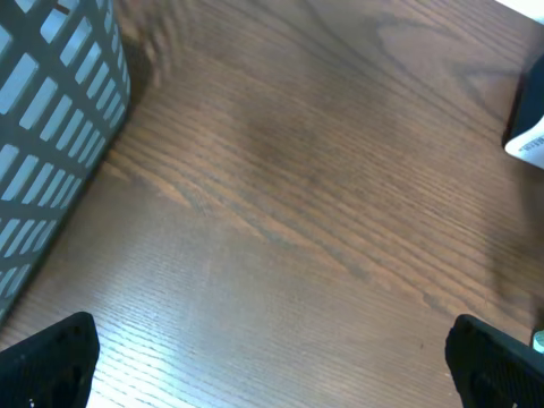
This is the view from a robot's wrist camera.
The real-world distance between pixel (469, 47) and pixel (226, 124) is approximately 11.2 inches.
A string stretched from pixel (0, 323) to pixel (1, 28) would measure 10.4 inches.
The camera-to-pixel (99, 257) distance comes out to 12.7 inches.
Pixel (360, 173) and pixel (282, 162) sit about 3.1 inches from each other.
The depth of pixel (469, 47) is 15.9 inches.
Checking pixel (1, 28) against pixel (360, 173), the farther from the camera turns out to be pixel (360, 173).
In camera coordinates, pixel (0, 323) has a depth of 11.6 inches.
